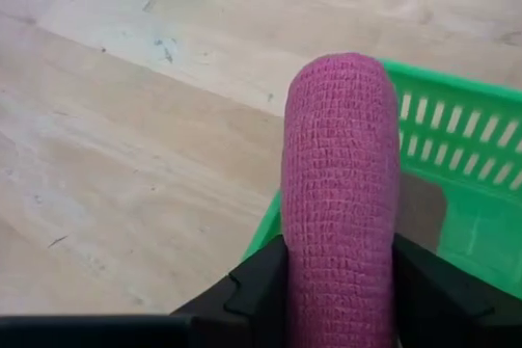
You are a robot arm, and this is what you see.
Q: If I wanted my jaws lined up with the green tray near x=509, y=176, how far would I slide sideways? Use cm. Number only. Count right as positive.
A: 8.3
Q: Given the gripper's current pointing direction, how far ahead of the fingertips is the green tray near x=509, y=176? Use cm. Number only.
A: 4.9
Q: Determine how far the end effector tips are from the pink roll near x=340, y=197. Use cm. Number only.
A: 2.9
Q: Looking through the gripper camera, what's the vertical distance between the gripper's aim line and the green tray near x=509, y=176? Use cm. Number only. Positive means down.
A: -0.8
